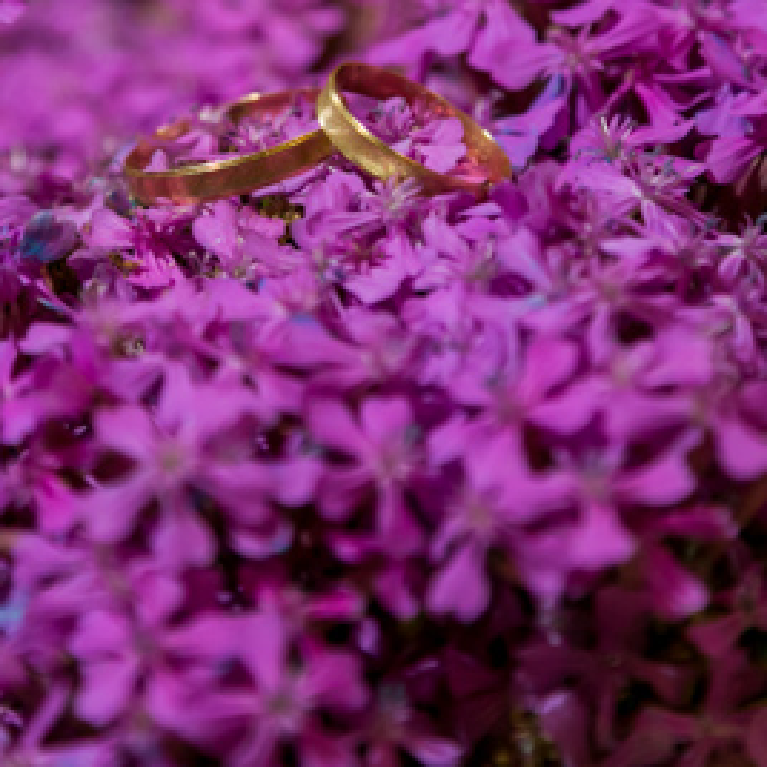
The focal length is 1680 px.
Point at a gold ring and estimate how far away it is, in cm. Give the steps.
Pixel: (233, 167)
Opposite edges: (130, 184), (321, 133)
Apparent size = sqrt((321 - 130)^2 + (184 - 133)^2) = 198 px
True size ≈ 2.0 cm
Distance = focal length * true size / apparent size = 1680 * 2.0 / 198 = 17.0 cm
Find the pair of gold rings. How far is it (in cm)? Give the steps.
Pixel: (313, 144)
Opposite edges: (124, 164), (496, 138)
Apparent size = sqrt((496 - 124)^2 + (164 - 138)^2) = 373 px
True size ≈ 3.8 cm
Distance = focal length * true size / apparent size = 1680 * 3.8 / 373 = 17.1 cm
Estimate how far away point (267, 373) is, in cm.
14.2
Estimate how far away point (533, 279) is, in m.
0.149
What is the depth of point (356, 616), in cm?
13.8
